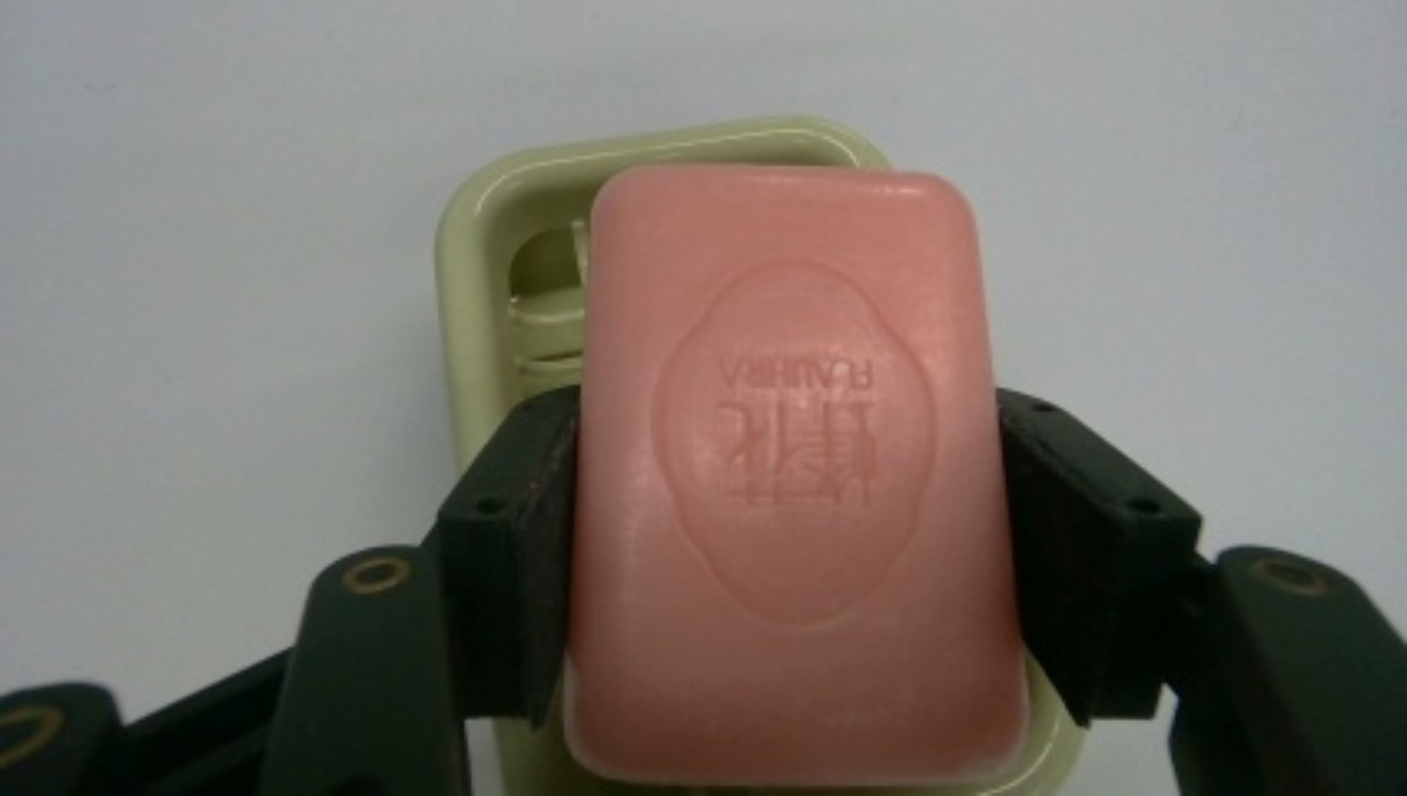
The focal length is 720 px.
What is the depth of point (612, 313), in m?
0.078
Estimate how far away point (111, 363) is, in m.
0.141
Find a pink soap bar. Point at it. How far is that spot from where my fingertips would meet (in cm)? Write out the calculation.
Where the fingertips would meet: at (765, 446), depth: about 11.4 cm
Pink soap bar: at (794, 651), depth: about 6.9 cm
Forward = object depth - fingertip depth = 6.9 - 11.4 = -4.5 cm
Right of the fingertips: about -0.1 cm
Down from the fingertips: about 1.7 cm
Total distance = sqrt(forward^2 + right^2 + down^2) = sqrt((-4.5)^2 + (-0.1)^2 + 1.7^2) = 4.8 cm
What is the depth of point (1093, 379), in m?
0.157
